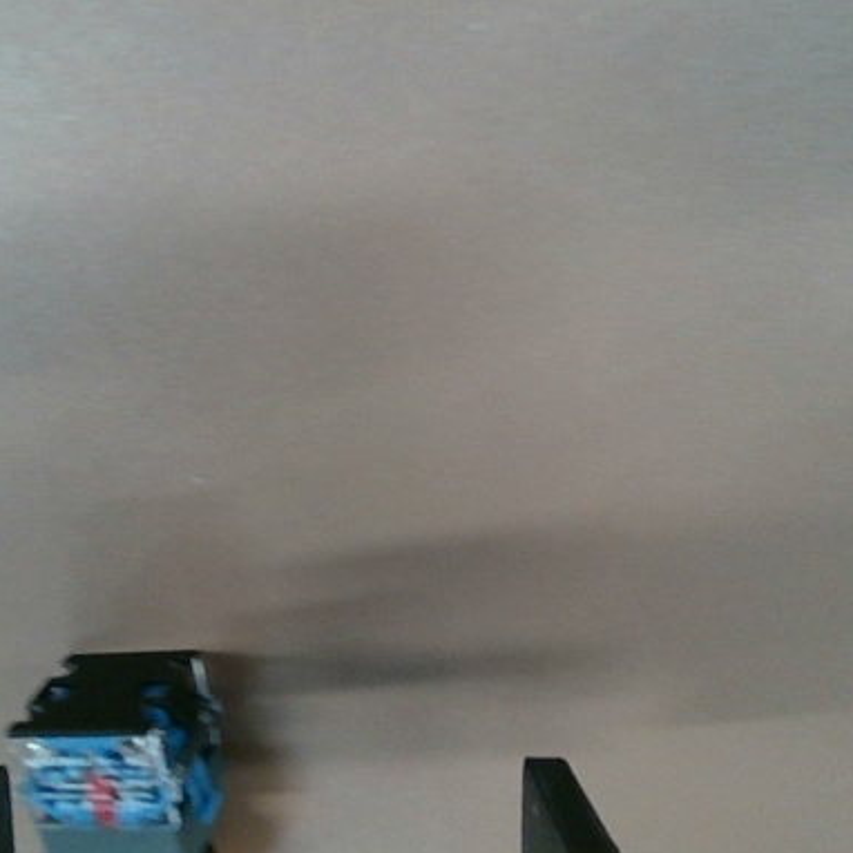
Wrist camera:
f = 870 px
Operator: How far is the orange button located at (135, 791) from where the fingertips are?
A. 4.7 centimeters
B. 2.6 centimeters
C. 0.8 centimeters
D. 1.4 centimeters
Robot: B. 2.6 centimeters
